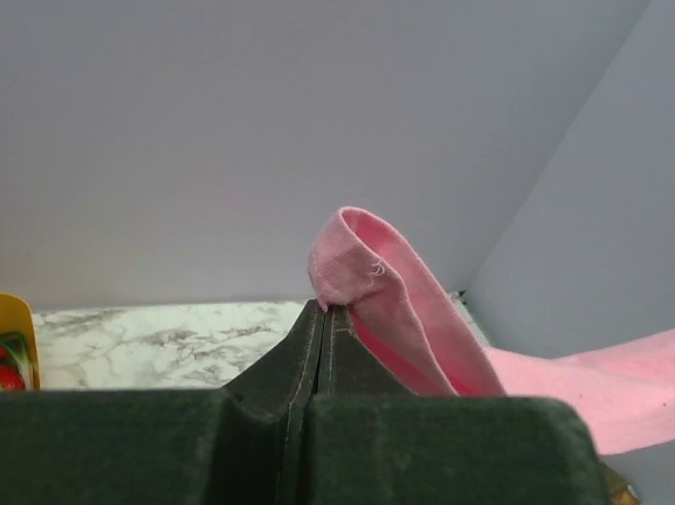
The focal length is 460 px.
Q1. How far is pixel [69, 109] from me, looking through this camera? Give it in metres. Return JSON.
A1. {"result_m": 0.606}

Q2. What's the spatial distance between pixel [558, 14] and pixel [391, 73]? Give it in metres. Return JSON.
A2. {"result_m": 0.308}

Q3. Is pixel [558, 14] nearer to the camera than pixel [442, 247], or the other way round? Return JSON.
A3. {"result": "pixel [558, 14]"}

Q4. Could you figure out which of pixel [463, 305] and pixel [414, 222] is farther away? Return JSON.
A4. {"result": "pixel [463, 305]"}

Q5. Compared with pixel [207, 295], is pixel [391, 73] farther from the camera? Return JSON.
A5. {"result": false}

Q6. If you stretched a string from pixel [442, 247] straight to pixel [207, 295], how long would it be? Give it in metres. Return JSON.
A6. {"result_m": 0.541}

